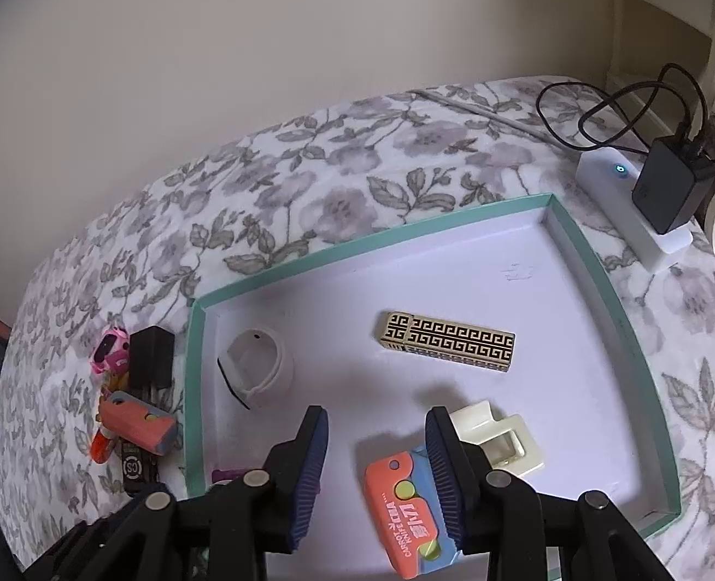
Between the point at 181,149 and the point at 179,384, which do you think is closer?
the point at 179,384

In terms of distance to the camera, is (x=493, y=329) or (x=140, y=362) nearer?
(x=493, y=329)

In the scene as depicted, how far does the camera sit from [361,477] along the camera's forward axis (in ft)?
0.583

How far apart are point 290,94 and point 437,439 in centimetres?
45.3

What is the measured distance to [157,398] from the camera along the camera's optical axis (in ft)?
0.839

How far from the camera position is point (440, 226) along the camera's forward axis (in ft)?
0.748

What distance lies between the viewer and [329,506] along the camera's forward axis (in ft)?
0.569

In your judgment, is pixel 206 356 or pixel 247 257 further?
pixel 247 257

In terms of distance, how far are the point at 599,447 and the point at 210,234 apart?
39.1 centimetres

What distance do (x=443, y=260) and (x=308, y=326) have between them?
10.8 centimetres

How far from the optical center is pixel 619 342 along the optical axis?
0.159m

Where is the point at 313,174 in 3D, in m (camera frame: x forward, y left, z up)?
(0.335, 0.046, 0.121)

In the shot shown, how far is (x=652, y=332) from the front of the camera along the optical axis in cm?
16.5

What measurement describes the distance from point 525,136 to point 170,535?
14.97 inches

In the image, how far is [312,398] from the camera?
0.213 m

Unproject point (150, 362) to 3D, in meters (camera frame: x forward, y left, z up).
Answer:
(0.245, 0.180, -0.057)

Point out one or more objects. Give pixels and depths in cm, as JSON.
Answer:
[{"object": "gold-and-black patterned oblong case", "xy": [448, 342], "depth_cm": 19.0}, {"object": "white power strip", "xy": [631, 212], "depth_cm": 18.7}, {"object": "orange-and-blue toy carrot knife", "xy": [411, 510], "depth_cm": 14.2}]

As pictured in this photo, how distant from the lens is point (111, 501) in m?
0.214
